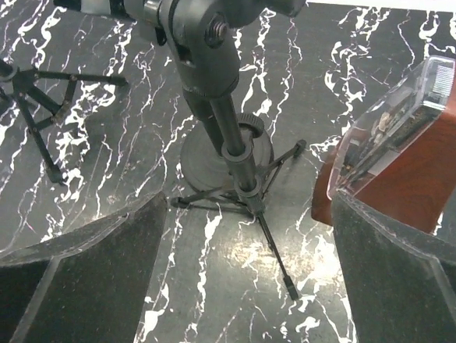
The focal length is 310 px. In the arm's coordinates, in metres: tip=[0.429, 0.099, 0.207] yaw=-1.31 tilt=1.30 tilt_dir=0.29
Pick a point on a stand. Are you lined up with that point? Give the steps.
Stand: pixel (23, 80)
Going straight down, the gripper lands at: (268, 252)
Gap right in the image ≈ -0.256 m
Gap up in the image ≈ 0.169 m
Image right, in the arm's axes = (cos(yaw), sin(yaw)) = (cos(-1.31), sin(-1.31)) = (0.258, -0.966)
Image up, in the arm's axes = (-sin(yaw), cos(yaw)) = (0.966, 0.258)
Move = gap right * image right + gap up * image up = -0.256 * (0.258, -0.966) + 0.169 * (0.966, 0.258) = (0.097, 0.291) m
Goal = tip + move = (0.429, 0.099) + (0.097, 0.291) = (0.526, 0.390) m
Distance to move = sqrt(0.097^2 + 0.291^2) = 0.307 m
Lined up (within 0.02 m)? 0.307 >= 0.02, so no
